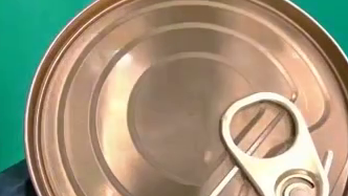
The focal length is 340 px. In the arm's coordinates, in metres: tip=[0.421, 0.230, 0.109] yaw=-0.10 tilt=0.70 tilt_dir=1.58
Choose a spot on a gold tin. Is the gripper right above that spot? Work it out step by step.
Gold tin: pixel (198, 135)
Where the gripper would land: (198, 163)
Error right in the picture ~ 0.001 m
Error up in the picture ~ 0.002 m
Picture right, in the arm's axes = (cos(yaw), sin(yaw)) = (cos(-0.10), sin(-0.10)) = (0.995, -0.100)
Picture up, in the arm's axes = (-sin(yaw), cos(yaw)) = (0.100, 0.995)
Move = error right * picture right + error up * picture up = 0.001 * (0.995, -0.100) + 0.002 * (0.100, 0.995) = (0.001, 0.002) m
Target = tip + move = (0.421, 0.230) + (0.001, 0.002) = (0.422, 0.232) m
Distance to move = sqrt(0.001**2 + 0.002**2) = 0.002 m
Lined up (within 0.02 m)? 0.002 < 0.02, so yes
